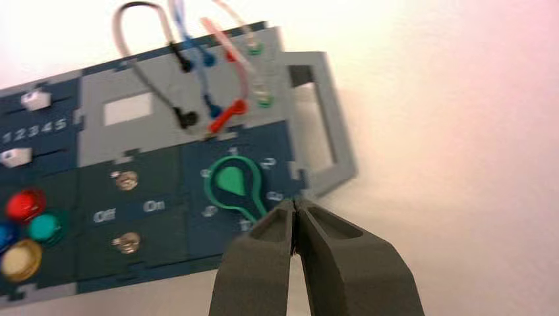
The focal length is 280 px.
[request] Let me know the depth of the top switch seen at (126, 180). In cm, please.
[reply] 24.7 centimetres from the camera.
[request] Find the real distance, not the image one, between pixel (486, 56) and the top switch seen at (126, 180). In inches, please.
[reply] The distance is about 16.0 inches.
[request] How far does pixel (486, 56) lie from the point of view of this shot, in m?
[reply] 0.322 metres, roughly.
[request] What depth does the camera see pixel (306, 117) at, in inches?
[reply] I'd estimate 12.1 inches.
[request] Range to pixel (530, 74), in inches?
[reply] Around 12.2 inches.
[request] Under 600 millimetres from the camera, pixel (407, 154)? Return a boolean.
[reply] true
